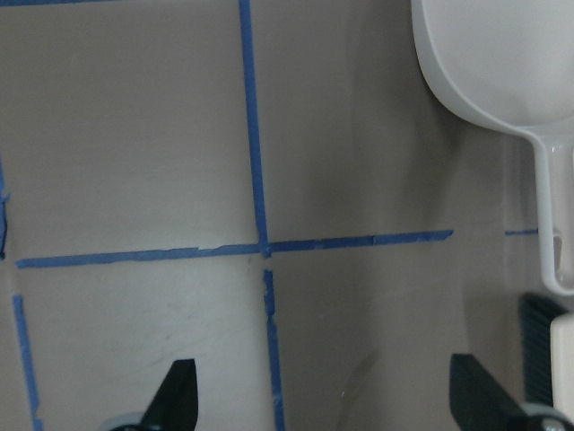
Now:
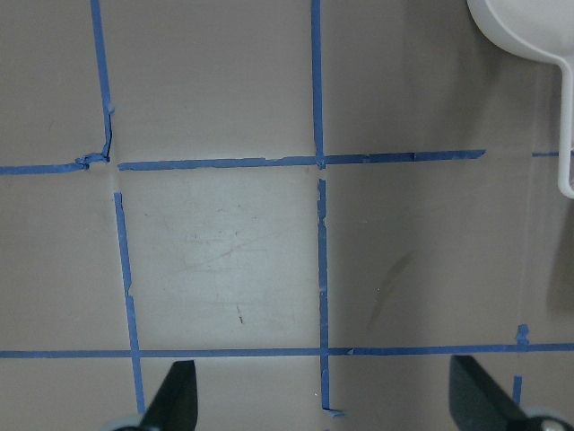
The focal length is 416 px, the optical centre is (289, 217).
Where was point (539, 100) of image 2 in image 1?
[508, 173]
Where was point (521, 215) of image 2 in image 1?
[496, 300]
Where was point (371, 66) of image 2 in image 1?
[319, 140]
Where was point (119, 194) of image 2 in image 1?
[19, 297]
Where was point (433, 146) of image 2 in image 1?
[394, 228]
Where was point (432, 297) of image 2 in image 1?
[403, 400]
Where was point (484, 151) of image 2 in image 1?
[452, 231]
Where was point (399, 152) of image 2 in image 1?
[356, 235]
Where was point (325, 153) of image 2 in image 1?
[269, 240]
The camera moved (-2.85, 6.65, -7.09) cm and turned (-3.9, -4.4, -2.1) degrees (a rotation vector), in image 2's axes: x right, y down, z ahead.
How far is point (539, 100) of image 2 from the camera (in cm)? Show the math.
Same point in image 1: (508, 173)
Lens distortion: small
With the camera's turn undone = (508, 173) rotated by (3.9, 4.4, 2.1) degrees = (555, 151)
Parallax in y = 151 - 100 = 51 px
Pixels from centre = 151 - 217 = -66 px
Depth = (focal length * move down - pixels from centre * move ahead) / parallax = (416 * 6.65 - (-66) * (-7.09)) / 51 = (2766.4 - 467.94) / 51 = 2298.46 / 51 = 45.1 cm
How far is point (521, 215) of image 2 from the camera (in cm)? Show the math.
Same point in image 1: (496, 300)
Lens distortion: small
With the camera's turn undone = (496, 300) rotated by (3.9, 4.4, 2.1) degrees = (532, 282)
Parallax in y = 282 - 215 = 67 px
Pixels from centre = 282 - 217 = 65 px
Depth = (focal length * move down - pixels from centre * move ahead) / parallax = (416 * 6.65 - 65 * (-7.09)) / 67 = (2766.4 - (-460.85)) / 67 = 3227.25 / 67 = 48.2 cm
